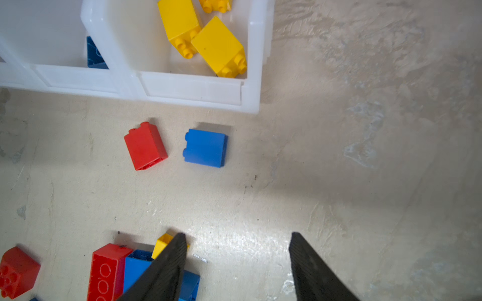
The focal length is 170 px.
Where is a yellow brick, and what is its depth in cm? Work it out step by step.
Position in the image: (221, 50)
Edge pixels: (207, 63), (236, 38)
Size in the image = sqrt((236 - 207)^2 + (63 - 38)^2) = 38 px
Physical size ≈ 3.2 cm
Distance = focal length * physical size / size in the image = 170 * 3.2 / 38 = 14.3 cm
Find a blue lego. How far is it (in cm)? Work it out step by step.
Position in the image: (204, 151)
Edge pixels: (186, 145), (225, 151)
Size in the image = sqrt((225 - 186)^2 + (151 - 145)^2) = 39 px
Physical size ≈ 4.1 cm
Distance = focal length * physical size / size in the image = 170 * 4.1 / 39 = 17.9 cm
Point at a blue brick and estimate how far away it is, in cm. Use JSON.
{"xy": [138, 260], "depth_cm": 17.7}
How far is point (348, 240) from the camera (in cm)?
15.8
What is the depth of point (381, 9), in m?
0.159
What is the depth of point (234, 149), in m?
0.180
